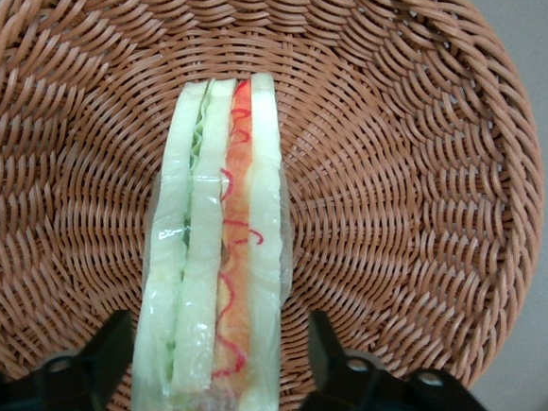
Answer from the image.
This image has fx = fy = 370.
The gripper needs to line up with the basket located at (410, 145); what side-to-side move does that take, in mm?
right by 105 millimeters
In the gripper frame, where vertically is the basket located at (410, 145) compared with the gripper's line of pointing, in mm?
up by 78 millimeters
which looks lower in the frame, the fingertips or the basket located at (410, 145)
the fingertips
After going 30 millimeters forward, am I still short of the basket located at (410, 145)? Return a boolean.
true
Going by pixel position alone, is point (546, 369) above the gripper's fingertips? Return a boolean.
false
